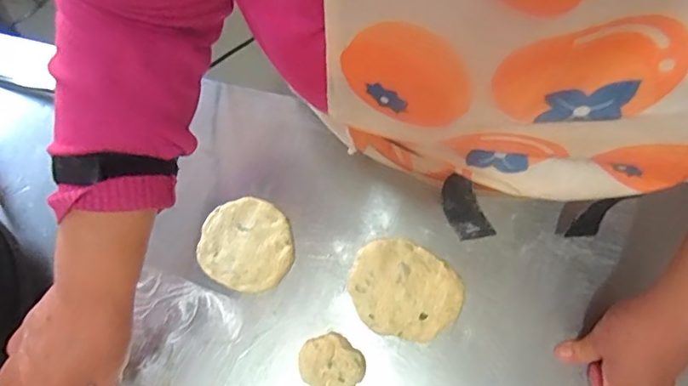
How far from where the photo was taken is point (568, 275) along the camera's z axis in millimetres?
533

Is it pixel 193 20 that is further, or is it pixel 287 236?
pixel 287 236

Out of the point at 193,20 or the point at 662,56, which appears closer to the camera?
the point at 662,56

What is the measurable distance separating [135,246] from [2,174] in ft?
1.00

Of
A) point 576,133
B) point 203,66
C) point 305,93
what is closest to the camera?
point 576,133

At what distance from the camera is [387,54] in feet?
0.81

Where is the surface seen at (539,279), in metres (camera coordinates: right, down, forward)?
(0.205, 0.091, 0.535)

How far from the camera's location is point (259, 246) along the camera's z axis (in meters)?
0.54

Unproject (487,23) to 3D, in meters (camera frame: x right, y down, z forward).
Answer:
(0.059, -0.070, 0.210)

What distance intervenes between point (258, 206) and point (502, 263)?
0.882 ft

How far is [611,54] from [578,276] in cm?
37.3

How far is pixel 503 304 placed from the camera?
53.1 centimetres

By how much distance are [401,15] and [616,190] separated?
18.8cm

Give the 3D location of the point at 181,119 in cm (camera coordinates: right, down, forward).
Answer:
(-12.7, -5.8, 40.0)

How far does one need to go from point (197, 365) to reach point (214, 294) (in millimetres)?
71

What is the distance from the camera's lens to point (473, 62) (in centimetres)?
22.7

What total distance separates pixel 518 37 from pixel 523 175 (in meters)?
0.14

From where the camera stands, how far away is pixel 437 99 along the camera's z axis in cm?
25.4

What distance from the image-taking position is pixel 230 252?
0.54 m

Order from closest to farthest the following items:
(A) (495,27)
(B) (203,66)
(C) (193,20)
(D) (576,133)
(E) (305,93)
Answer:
(A) (495,27)
(D) (576,133)
(E) (305,93)
(C) (193,20)
(B) (203,66)

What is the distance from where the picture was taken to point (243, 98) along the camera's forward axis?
1.983 feet

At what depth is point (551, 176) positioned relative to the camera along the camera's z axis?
32.3 cm
